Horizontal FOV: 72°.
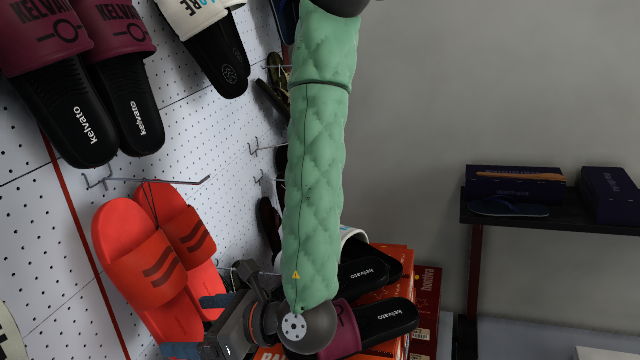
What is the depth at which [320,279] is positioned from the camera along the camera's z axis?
1.960ft

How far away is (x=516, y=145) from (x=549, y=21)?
1.172 feet

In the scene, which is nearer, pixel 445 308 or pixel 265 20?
pixel 265 20

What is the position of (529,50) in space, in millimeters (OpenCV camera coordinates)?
(578, -358, 1208)

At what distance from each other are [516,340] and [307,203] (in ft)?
4.113

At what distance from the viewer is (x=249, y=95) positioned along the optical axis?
1175 mm

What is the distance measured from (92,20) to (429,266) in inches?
51.76

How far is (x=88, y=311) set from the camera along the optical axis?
688 mm

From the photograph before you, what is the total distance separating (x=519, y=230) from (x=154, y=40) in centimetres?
123.0

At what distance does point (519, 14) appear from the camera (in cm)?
117.8

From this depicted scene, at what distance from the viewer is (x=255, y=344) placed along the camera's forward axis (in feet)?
2.090

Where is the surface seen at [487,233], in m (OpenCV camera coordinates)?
(0.567, 0.181, 1.482)

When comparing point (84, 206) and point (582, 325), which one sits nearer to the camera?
point (84, 206)

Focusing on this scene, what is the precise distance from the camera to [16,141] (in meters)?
0.563

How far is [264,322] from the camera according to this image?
0.615m

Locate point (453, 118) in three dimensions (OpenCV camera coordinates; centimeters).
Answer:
(41.2, -19.0, 134.9)

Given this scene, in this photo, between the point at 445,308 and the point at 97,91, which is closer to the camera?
the point at 97,91

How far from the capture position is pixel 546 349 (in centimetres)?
146.4

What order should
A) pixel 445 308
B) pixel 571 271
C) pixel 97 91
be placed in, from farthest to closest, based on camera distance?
pixel 445 308 → pixel 571 271 → pixel 97 91

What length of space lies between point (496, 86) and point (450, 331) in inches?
34.29

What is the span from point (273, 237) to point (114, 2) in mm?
795

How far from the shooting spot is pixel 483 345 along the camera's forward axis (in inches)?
59.15

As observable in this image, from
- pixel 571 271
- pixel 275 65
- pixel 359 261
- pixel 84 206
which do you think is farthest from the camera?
pixel 571 271
